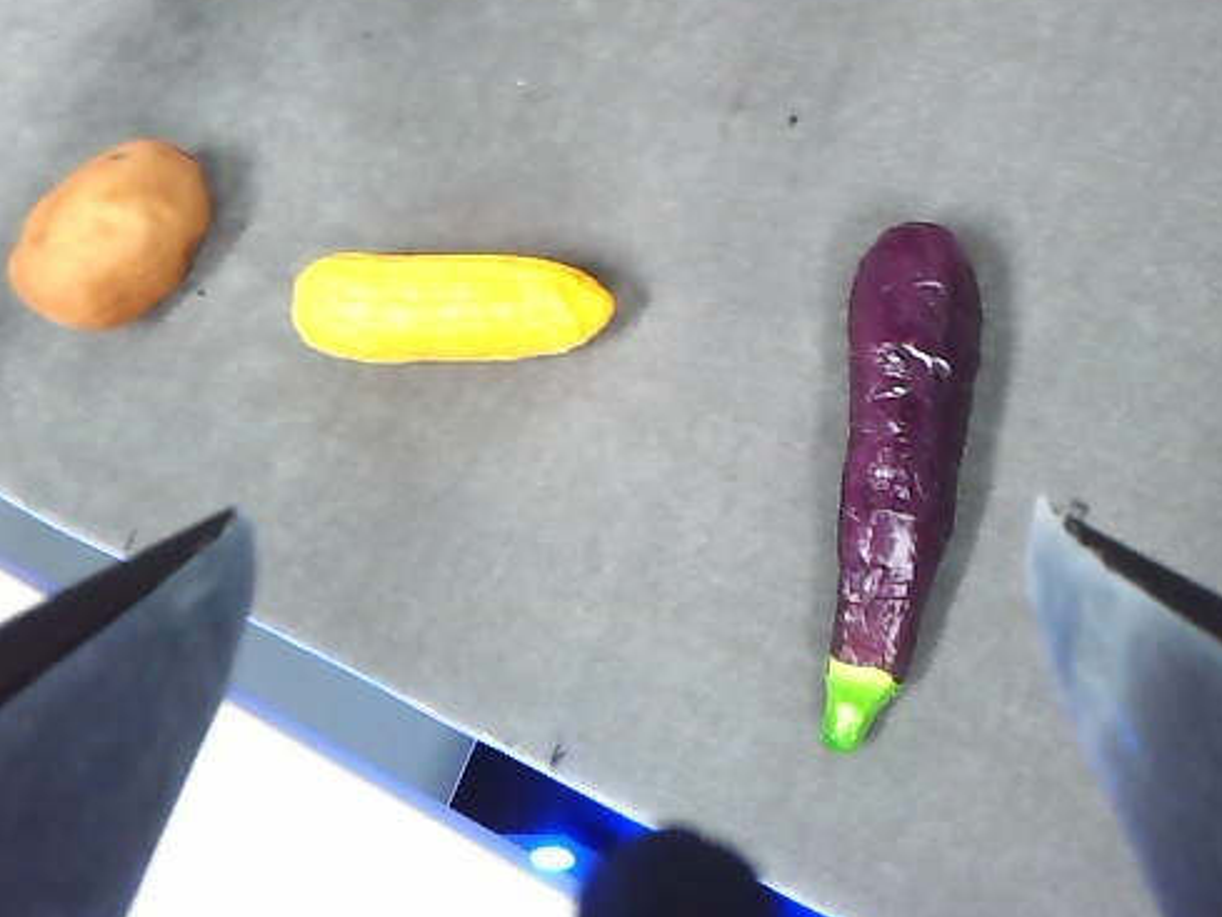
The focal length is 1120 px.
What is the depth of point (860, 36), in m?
0.436
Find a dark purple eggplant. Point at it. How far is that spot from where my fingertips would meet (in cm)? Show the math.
Where the fingertips would meet: pixel (656, 536), depth ≈ 13.4 cm
Dark purple eggplant: pixel (903, 451), depth ≈ 34.6 cm
Forward = object depth - fingertip depth = 34.6 - 13.4 = 21.2 cm
Right of the fingertips ≈ 7.6 cm
Down from the fingertips ≈ 1.5 cm
Distance = sqrt(forward^2 + right^2 + down^2) = sqrt(21.2^2 + 7.6^2 + 1.5^2) = 22.6 cm
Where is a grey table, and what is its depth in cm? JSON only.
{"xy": [663, 21], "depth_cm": 46.9}
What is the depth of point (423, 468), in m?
0.445
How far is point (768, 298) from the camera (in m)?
0.416
